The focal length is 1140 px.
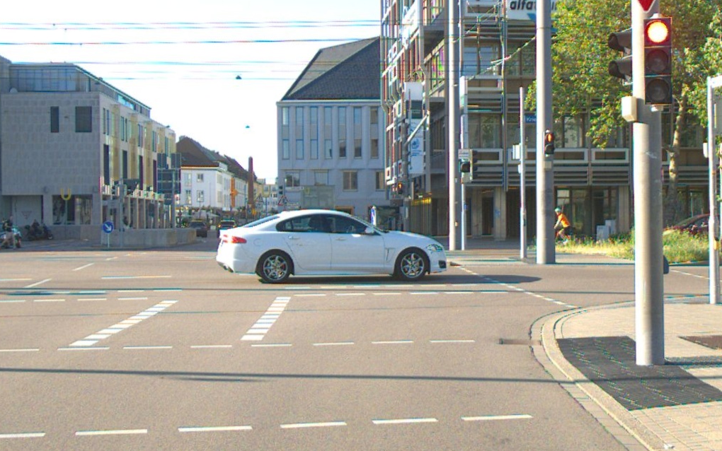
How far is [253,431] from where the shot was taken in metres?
7.87

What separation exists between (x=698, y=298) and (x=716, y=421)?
11.9 metres

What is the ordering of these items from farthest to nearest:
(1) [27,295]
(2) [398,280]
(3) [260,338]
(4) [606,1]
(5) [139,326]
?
(4) [606,1] > (2) [398,280] > (1) [27,295] > (5) [139,326] > (3) [260,338]

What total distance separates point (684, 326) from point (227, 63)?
22171mm

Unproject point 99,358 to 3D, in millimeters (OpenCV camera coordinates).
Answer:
(-2674, 1298, 11850)

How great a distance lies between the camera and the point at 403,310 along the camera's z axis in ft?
57.2

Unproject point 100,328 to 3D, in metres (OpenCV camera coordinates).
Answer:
(-3.36, 1.27, 14.92)

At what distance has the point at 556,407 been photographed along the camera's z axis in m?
8.92

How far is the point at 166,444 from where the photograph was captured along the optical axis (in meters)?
7.55

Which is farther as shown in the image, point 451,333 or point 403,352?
point 451,333

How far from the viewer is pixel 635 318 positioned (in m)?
15.6

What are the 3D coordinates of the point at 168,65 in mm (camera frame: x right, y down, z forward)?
(-5634, -4476, 33654)

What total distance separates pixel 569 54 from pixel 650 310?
43.5 m

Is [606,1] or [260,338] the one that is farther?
[606,1]

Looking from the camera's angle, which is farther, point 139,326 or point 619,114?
point 619,114

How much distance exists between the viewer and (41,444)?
761 cm

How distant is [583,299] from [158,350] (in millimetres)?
9366

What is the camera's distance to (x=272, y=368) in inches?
431

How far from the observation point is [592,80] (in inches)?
2326

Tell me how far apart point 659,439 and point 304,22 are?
90.5ft

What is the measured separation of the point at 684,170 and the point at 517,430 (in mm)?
61623

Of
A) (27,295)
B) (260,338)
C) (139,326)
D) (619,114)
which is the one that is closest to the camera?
(260,338)

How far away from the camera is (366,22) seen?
3428 cm
